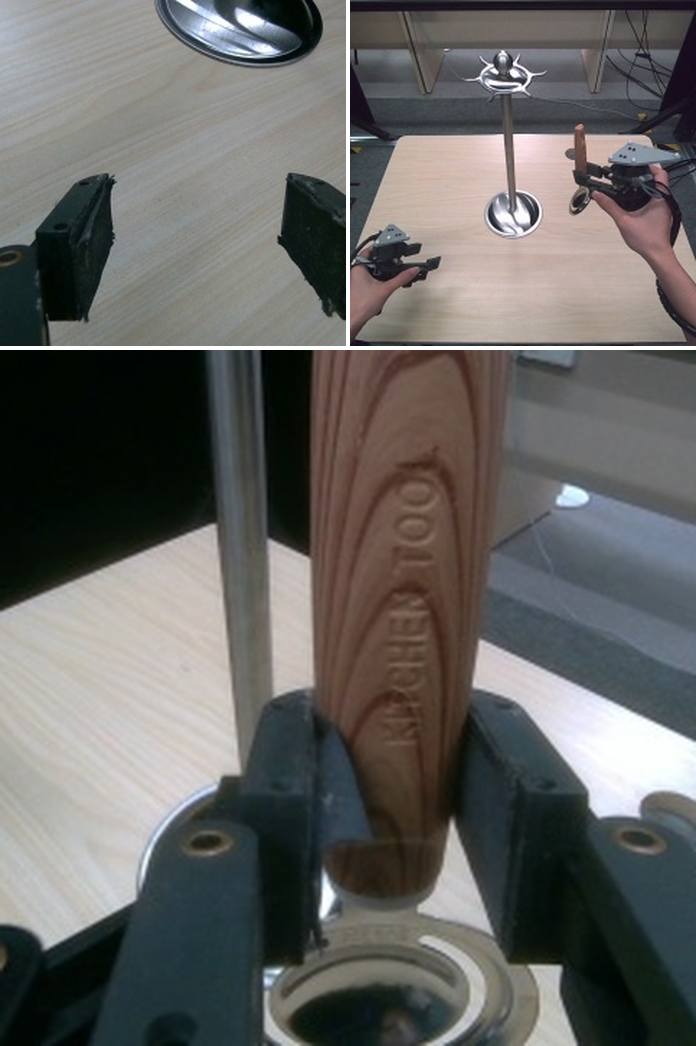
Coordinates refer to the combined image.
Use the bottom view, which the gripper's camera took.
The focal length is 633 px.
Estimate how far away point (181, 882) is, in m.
0.063
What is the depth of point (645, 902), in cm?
6.0
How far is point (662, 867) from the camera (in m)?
0.066
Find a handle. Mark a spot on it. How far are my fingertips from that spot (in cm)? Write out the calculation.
Where the fingertips would meet: pixel (379, 734), depth ≈ 11.2 cm
Handle: pixel (410, 565), depth ≈ 8.2 cm
Forward = object depth − fingertip depth = 8.2 − 11.2 = -3.0 cm
Right of the fingertips ≈ 0.2 cm
Down from the fingertips ≈ -2.4 cm
Total distance = √(forward² + right² + down²) = √((-3.0)² + 0.2² + (-2.4)²) = 3.8 cm
